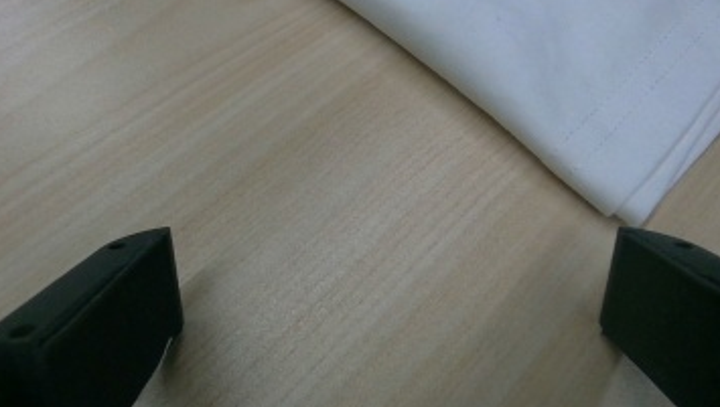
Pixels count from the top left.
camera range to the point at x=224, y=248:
10 centimetres
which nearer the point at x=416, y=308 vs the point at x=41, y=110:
The point at x=416, y=308
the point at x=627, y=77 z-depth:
12 centimetres
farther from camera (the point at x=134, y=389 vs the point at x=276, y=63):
The point at x=276, y=63
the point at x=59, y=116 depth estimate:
12 centimetres
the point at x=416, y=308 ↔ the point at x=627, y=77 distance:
9 centimetres
